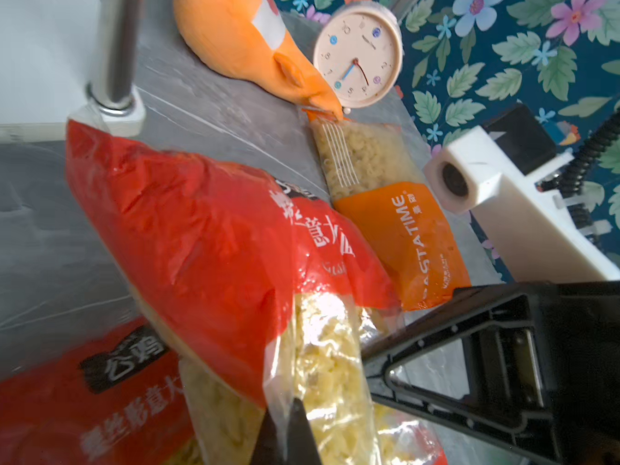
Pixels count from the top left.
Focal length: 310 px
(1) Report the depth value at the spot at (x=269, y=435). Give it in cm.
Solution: 7.4
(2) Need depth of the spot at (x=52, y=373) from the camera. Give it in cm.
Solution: 15.6
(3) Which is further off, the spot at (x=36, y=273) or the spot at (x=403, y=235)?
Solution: spot at (x=403, y=235)
